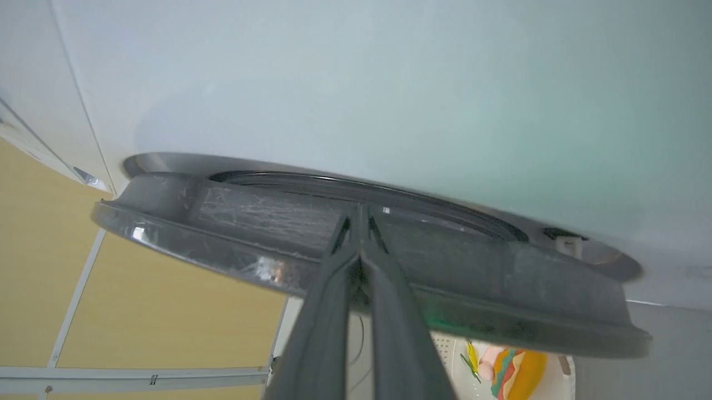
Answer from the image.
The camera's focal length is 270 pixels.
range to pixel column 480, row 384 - 589 mm
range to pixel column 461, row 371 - 630 mm
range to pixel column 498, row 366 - 508 mm
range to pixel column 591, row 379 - 466 mm
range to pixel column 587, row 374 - 471 mm
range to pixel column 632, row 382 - 426 mm
